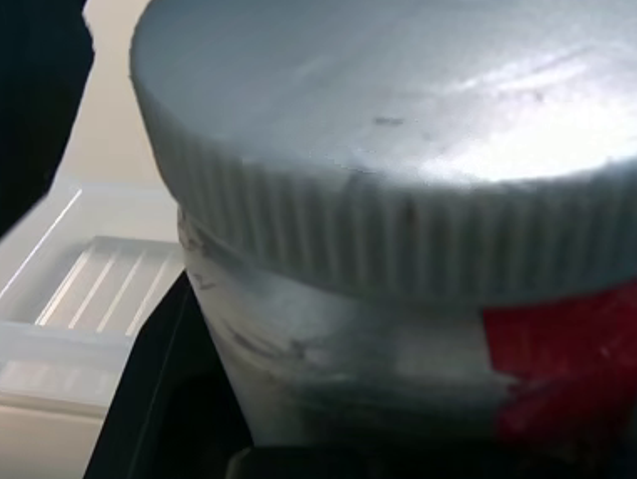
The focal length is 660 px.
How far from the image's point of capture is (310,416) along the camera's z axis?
0.232ft

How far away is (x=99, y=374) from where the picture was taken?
0.887 ft

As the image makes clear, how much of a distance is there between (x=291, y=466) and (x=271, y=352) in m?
0.011

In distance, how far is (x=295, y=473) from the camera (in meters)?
0.066

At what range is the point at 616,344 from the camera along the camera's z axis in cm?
5.9

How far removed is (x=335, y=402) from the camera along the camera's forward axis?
0.067 metres

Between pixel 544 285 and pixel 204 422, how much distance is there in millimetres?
52

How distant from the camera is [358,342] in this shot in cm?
6.1

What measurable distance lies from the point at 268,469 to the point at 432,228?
0.102 feet

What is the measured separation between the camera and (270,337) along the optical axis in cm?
6.7

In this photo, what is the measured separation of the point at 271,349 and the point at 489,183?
30 millimetres

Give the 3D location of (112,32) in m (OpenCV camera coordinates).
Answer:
(-0.157, -0.160, 0.513)

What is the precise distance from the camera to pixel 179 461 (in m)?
0.084

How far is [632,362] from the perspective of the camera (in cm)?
6.0

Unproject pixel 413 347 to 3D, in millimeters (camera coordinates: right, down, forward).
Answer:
(9, 10, 59)

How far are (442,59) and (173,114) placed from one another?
2.4 centimetres

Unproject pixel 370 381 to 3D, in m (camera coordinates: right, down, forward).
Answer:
(0.005, 0.013, 0.063)
